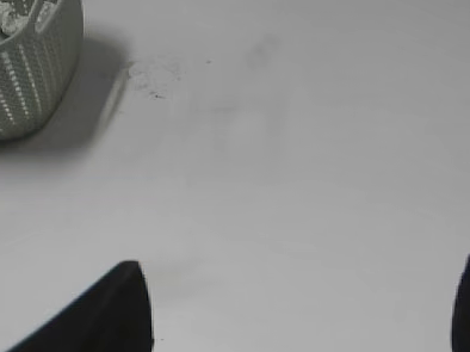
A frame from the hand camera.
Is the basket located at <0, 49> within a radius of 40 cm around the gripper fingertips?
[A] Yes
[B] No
A
